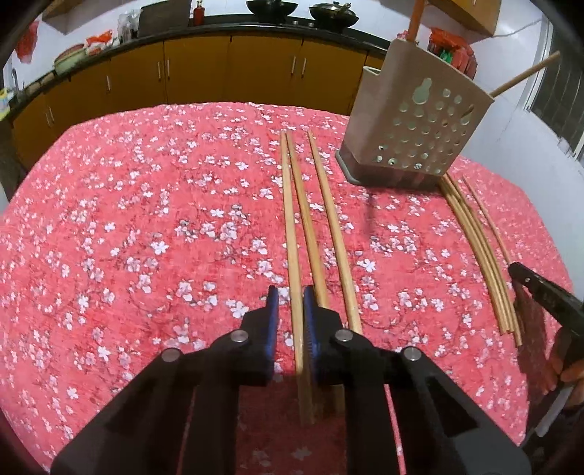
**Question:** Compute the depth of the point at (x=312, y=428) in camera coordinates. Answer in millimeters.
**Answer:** Roughly 87 mm

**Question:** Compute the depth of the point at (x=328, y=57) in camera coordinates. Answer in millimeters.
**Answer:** Roughly 937 mm

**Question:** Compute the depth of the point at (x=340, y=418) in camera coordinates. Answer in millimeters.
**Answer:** Roughly 92 mm

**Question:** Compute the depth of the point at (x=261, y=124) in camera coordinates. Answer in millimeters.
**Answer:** Roughly 253 mm

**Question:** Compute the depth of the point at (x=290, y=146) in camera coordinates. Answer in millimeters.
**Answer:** Roughly 226 mm

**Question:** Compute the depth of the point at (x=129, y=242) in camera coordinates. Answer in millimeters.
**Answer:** Roughly 133 mm

